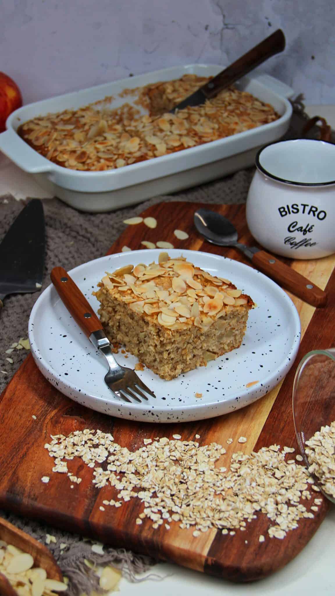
Input: Not the length, the width: how wide is the slice of oatmeal cake at (172,315)?
[A] 3.5 inches
[B] 4.9 inches
Output: A
Input: Range to the slice of oatmeal cake at (172,315)?
[A] 25.7 inches
[B] 50.0 inches
Output: A
Input: Please, the length of the white speckled plate?
[A] 3.6 inches
[B] 7.6 inches
Output: B
Input: closer to camera: the baked oatmeal cake in dish at (140,130) or the metal spoon?
[A] the baked oatmeal cake in dish
[B] the metal spoon
Output: B
